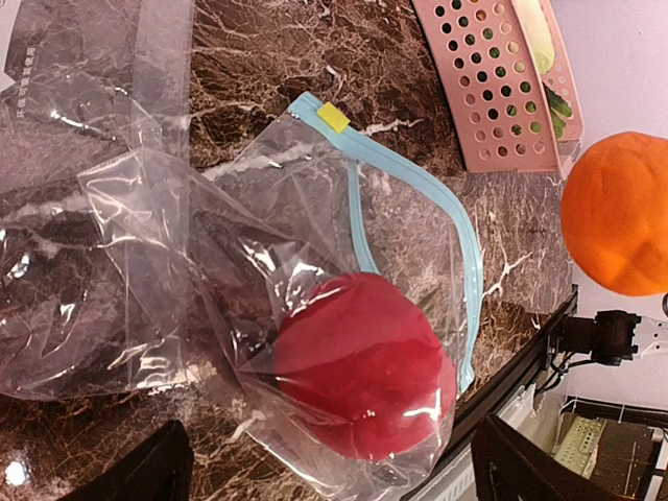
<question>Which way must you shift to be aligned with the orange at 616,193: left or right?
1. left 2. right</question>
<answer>2</answer>
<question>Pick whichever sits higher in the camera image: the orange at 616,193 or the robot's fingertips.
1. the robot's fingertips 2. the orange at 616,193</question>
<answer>2</answer>
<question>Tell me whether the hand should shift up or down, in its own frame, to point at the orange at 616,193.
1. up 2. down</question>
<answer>1</answer>
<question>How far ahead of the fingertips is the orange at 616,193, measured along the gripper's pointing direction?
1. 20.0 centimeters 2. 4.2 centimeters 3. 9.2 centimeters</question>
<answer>2</answer>
